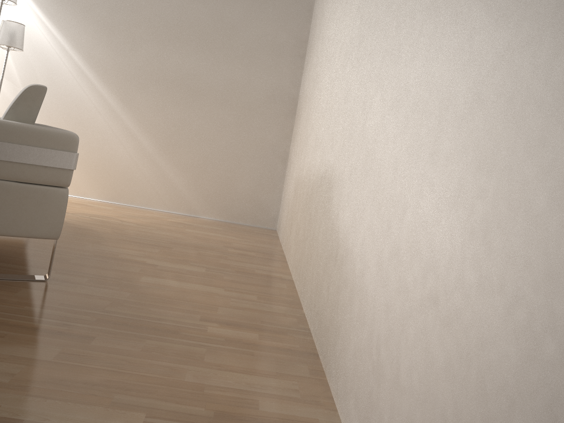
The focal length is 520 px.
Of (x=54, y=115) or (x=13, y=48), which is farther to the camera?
(x=54, y=115)

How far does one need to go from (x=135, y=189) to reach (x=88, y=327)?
300cm

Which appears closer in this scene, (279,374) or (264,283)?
(279,374)

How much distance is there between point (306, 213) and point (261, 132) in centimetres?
203

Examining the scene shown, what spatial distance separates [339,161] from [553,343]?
143cm

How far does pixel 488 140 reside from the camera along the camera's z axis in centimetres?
72

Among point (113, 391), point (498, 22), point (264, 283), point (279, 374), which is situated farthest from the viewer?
point (264, 283)

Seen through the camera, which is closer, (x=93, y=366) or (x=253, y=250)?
(x=93, y=366)

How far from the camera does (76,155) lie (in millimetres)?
1873

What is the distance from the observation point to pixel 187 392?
1.37m

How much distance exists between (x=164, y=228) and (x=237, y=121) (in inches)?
51.5

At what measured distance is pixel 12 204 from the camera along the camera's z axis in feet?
5.93

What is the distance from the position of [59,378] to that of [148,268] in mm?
1196

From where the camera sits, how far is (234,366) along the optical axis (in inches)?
61.9

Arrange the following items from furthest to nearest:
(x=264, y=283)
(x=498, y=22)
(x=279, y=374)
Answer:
(x=264, y=283) → (x=279, y=374) → (x=498, y=22)

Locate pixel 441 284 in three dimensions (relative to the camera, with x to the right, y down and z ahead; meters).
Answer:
(0.25, 0.11, 0.84)

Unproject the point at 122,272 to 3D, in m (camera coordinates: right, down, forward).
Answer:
(-0.71, 0.26, 2.36)

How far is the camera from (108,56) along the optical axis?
14.4ft

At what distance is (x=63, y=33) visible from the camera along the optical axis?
436cm

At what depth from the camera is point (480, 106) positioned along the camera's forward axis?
2.49 feet

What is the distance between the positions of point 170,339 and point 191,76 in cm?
323

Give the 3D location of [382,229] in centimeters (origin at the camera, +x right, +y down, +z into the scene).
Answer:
(23, 4, 121)

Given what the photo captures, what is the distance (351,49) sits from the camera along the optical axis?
202 cm
